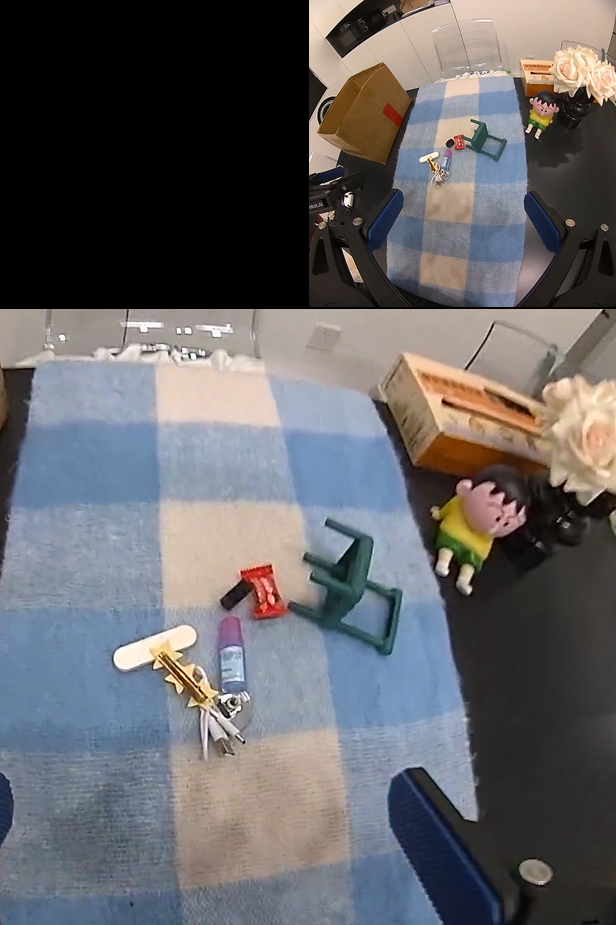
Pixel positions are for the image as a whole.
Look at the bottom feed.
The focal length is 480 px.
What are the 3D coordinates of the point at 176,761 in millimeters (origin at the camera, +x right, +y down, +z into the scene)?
(-87, 99, 305)

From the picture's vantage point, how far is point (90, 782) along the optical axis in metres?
0.277

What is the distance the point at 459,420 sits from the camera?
19.39 inches

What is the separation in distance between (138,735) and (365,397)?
46.3 cm

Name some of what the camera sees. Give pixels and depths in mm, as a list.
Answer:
- green toy chair [349,586]: 343 mm
- white stick [143,648]: 318 mm
- purple-capped tube [230,656]: 334 mm
- orange box [462,423]: 493 mm
- gold clip [182,677]: 314 mm
- red wrapper [262,592]: 365 mm

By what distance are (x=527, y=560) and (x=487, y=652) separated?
0.145m

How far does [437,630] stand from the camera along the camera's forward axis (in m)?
0.434

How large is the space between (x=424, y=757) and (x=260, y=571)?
0.205 meters

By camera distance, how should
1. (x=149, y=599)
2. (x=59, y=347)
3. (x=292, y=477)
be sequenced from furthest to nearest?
1. (x=59, y=347)
2. (x=292, y=477)
3. (x=149, y=599)

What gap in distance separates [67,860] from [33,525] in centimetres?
25.7

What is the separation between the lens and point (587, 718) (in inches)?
19.15

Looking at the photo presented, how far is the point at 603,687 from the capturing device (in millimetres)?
520

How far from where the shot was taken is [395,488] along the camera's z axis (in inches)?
19.15

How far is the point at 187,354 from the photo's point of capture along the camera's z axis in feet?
2.864

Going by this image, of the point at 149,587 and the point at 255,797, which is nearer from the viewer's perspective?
the point at 255,797

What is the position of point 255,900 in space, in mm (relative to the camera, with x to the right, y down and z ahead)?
(-28, 196, 288)

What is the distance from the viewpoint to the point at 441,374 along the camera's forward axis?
52.4 cm

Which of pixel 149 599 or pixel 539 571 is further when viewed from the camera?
pixel 539 571
